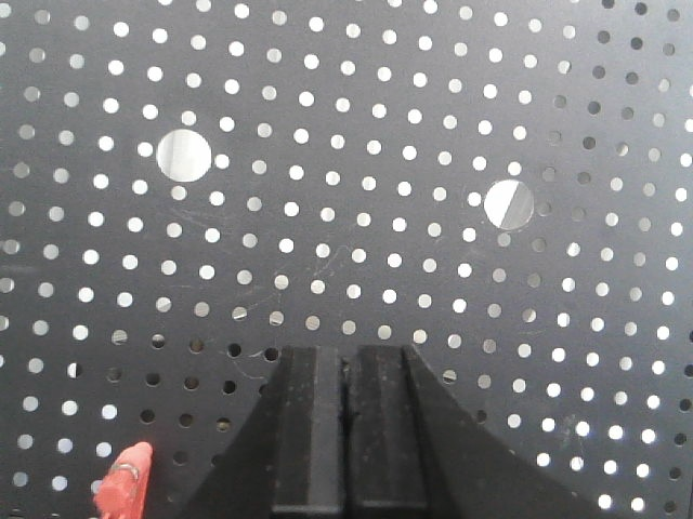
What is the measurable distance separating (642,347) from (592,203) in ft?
0.224

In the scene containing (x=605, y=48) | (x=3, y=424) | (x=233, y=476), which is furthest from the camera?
(x=605, y=48)

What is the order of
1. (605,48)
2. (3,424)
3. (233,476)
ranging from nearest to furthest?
(233,476)
(3,424)
(605,48)

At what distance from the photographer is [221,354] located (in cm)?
22.4

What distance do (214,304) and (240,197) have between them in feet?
0.151

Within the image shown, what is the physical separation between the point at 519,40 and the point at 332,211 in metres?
0.109

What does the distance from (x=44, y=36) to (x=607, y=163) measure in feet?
0.792

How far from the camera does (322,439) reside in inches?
3.20

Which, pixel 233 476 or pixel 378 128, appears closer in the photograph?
pixel 233 476

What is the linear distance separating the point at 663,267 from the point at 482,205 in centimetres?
8.7

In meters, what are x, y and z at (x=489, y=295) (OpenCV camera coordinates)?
(0.062, 0.024, 0.232)

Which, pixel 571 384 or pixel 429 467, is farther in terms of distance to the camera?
pixel 571 384

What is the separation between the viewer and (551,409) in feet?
0.772

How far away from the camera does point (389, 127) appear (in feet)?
0.744

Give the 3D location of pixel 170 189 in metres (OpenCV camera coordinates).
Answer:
(-0.072, -0.021, 0.221)

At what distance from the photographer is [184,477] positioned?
22.3 cm

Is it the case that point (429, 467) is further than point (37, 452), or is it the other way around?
point (37, 452)

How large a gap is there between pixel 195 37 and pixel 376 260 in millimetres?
118

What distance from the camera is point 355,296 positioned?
0.228 m

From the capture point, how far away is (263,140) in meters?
0.224

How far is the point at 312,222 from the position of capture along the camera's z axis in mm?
226

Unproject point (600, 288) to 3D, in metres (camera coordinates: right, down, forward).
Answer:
(0.112, 0.021, 0.237)

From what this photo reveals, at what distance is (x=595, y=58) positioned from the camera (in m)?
0.237
